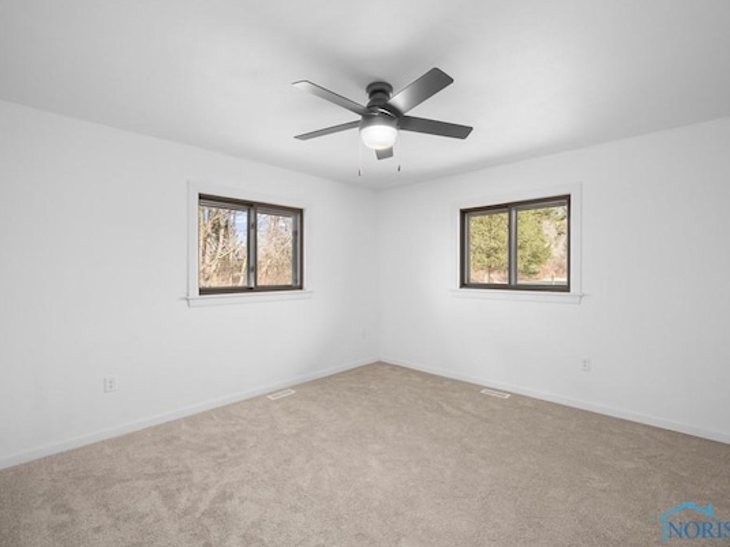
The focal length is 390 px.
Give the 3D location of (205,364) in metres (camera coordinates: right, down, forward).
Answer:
(-1.48, 0.85, 3.66)

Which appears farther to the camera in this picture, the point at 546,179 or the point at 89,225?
the point at 546,179

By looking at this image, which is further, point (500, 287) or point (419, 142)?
point (500, 287)

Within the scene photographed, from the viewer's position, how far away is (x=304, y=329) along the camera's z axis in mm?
4536

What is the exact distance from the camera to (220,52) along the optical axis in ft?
6.80

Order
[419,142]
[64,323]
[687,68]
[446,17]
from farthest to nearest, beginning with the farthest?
[419,142] → [64,323] → [687,68] → [446,17]

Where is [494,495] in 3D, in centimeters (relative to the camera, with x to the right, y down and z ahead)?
(74, 127, 223)

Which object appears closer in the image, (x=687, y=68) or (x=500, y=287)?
(x=687, y=68)

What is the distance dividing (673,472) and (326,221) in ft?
12.7

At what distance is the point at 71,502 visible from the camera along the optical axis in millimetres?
2196

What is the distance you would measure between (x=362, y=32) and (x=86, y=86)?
5.87ft

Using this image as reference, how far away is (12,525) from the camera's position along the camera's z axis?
201cm

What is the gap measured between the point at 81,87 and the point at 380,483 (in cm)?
304

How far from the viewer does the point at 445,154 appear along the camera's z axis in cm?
380

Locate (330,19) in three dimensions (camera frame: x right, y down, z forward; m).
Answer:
(-0.15, -1.15, 1.78)

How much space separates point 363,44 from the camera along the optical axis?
76.9 inches

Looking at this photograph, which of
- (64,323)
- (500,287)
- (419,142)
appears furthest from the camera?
(500,287)

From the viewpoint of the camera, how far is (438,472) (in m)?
2.49

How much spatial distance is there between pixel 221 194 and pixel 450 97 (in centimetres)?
233

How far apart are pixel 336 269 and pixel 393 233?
3.11ft

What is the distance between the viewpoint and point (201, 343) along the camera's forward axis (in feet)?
11.9

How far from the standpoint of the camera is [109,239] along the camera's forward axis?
308 centimetres

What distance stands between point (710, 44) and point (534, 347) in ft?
9.03
